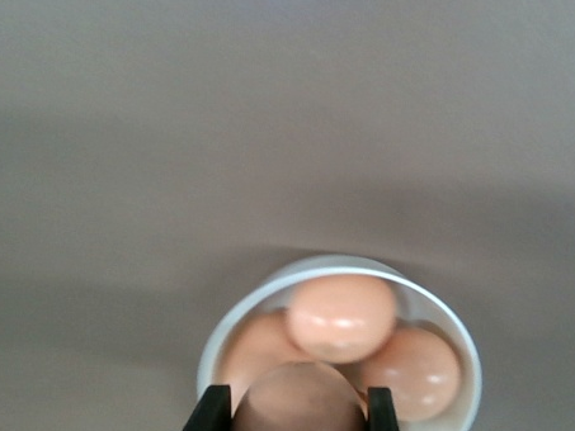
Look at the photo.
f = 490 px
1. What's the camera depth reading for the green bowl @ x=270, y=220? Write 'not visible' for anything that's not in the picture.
not visible
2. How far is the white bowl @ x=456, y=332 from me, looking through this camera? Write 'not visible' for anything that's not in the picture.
0.214 m
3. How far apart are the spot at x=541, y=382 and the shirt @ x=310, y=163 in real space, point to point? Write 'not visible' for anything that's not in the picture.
not visible
